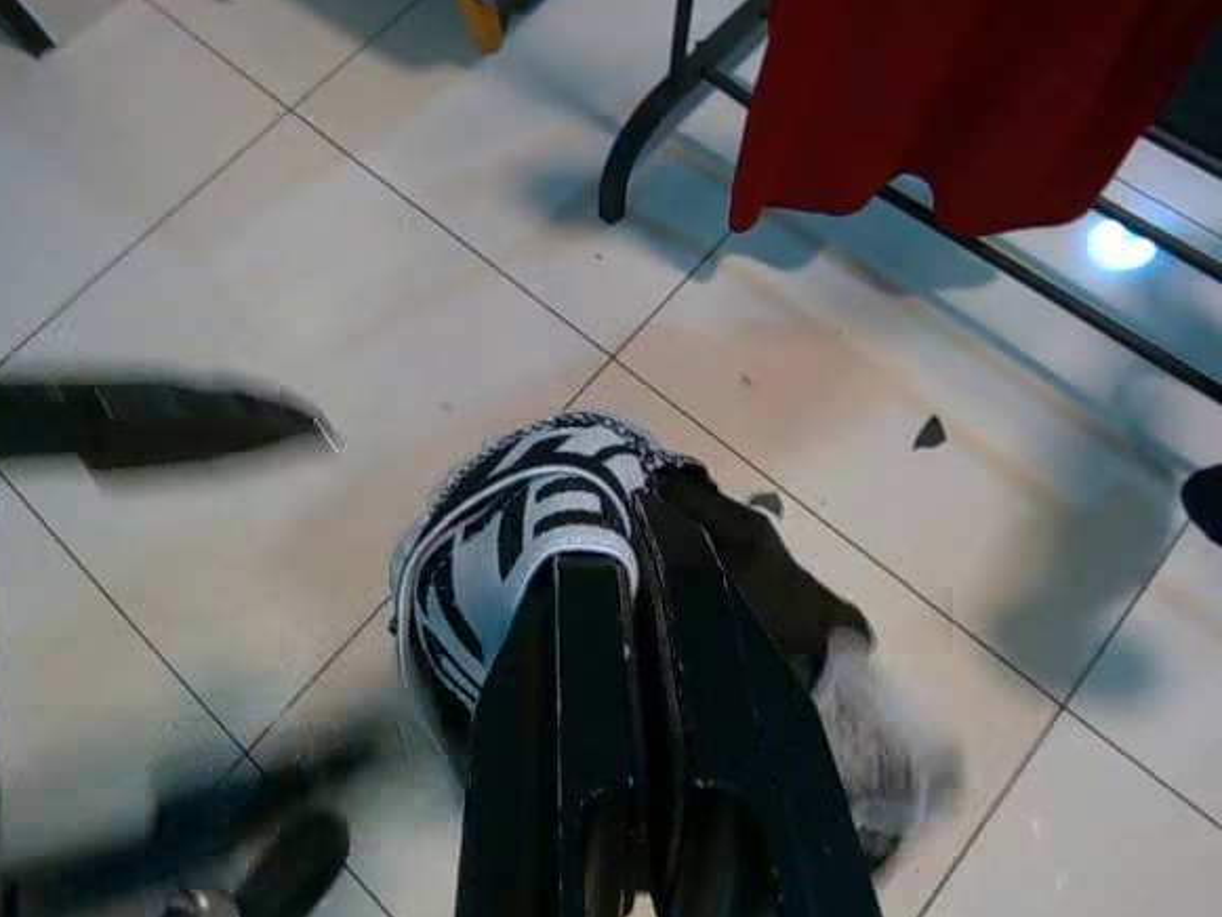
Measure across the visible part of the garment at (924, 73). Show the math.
Physical span ≈ 27.2 cm
Endpoints: (760, 73), (1183, 73)
Apparent span = 1183 − 760 = 423 px
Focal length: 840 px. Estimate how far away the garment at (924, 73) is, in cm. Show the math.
Distance from the camera = focal length × physical span / apparent span = 840 × 27.2 / 423 = 54.0 cm
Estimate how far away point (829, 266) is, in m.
0.92
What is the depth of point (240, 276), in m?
0.98
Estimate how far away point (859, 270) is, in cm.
91.4
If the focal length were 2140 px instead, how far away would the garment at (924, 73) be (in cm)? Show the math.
Distance from the camera = focal length × physical span / apparent span = 2140 × 27.2 / 423 = 137.6 cm
